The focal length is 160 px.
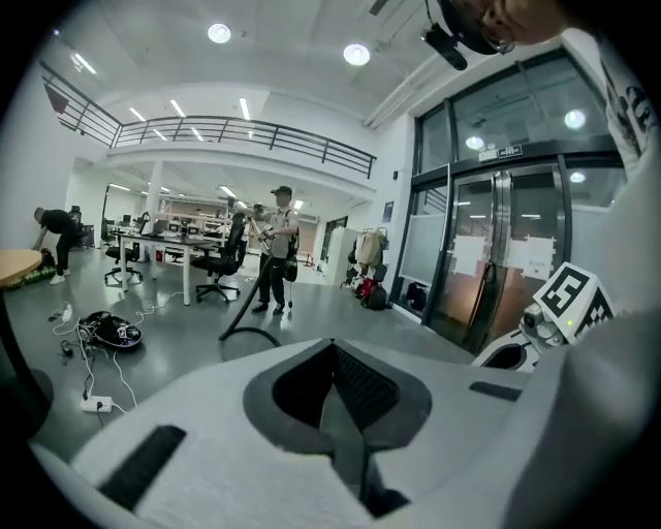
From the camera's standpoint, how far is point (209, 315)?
1.454 metres

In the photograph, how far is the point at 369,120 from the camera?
3.504 m

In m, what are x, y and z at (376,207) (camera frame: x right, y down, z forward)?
(1.153, -1.399, 3.638)

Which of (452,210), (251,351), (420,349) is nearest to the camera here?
(251,351)

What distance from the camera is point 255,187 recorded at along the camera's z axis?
4415mm

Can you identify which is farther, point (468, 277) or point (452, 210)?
point (452, 210)

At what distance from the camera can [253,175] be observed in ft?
11.015

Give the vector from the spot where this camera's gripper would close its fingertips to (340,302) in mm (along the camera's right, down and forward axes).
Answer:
(192, 679, 2789)

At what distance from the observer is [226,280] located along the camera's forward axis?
8.858 feet

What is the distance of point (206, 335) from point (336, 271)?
11.566ft

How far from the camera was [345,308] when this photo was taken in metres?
2.625

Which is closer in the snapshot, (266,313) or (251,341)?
(251,341)

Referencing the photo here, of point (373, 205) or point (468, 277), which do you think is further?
point (373, 205)

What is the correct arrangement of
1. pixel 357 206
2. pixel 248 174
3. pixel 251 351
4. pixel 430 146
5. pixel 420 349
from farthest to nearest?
pixel 357 206
pixel 248 174
pixel 430 146
pixel 420 349
pixel 251 351

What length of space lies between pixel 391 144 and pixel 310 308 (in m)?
4.215

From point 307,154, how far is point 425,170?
273.4 cm

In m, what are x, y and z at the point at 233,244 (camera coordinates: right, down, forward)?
(-1.263, -0.256, 1.863)

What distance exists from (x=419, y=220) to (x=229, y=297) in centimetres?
356.7

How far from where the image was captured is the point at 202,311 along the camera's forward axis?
1487 millimetres

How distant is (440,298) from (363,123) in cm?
505.3

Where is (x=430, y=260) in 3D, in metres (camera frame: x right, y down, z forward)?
(1.745, -0.049, 2.439)

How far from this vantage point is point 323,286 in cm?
379.5

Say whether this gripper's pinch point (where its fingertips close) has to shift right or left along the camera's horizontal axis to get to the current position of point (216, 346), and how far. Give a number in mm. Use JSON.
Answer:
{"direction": "left", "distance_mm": 964}

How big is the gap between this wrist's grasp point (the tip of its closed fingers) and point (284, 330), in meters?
1.701

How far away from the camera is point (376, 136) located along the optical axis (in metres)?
3.837

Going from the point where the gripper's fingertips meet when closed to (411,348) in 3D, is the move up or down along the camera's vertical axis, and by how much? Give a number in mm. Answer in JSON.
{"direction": "down", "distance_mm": 971}

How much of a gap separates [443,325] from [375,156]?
4.413 metres
